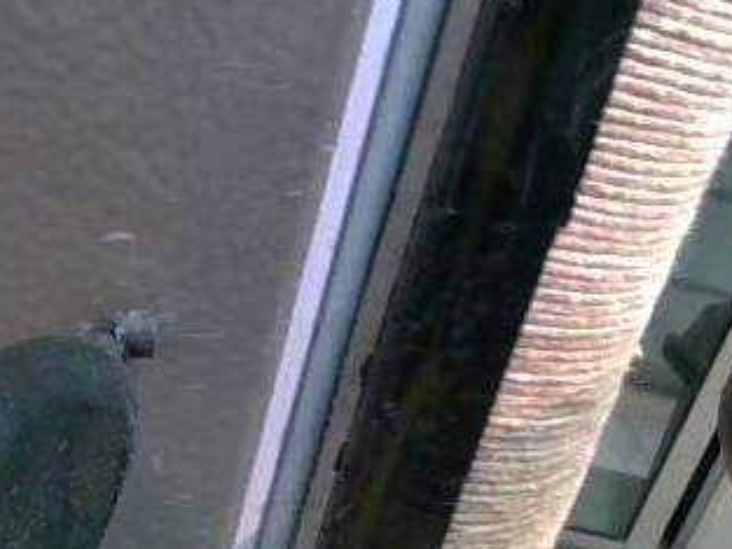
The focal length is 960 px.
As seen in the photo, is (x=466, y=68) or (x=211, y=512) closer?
(x=466, y=68)

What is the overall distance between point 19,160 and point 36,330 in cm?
2.0

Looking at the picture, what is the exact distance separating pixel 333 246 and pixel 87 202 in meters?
0.026

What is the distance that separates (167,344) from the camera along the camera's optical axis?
0.107 meters

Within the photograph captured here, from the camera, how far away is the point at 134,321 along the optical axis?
0.347 feet

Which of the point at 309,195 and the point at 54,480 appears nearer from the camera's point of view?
the point at 54,480

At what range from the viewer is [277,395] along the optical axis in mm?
110

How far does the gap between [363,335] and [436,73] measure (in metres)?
0.029

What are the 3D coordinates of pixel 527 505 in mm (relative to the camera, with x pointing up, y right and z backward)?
(-28, 20, -116)

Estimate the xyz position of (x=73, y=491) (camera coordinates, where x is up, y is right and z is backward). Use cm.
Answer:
(-1.9, -2.6, -8.3)

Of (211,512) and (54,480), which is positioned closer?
(54,480)

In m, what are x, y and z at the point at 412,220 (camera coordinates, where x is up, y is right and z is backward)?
(0.005, 0.005, -0.097)

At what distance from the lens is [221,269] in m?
0.103

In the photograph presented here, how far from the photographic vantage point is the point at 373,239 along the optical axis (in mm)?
98

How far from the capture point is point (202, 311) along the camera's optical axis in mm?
105

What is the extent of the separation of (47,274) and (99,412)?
19 mm

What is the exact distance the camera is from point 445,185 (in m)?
0.095

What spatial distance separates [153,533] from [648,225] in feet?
0.232

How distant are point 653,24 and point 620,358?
0.122 feet

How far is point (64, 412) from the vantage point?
0.083 metres

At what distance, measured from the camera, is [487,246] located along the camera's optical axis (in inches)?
3.84
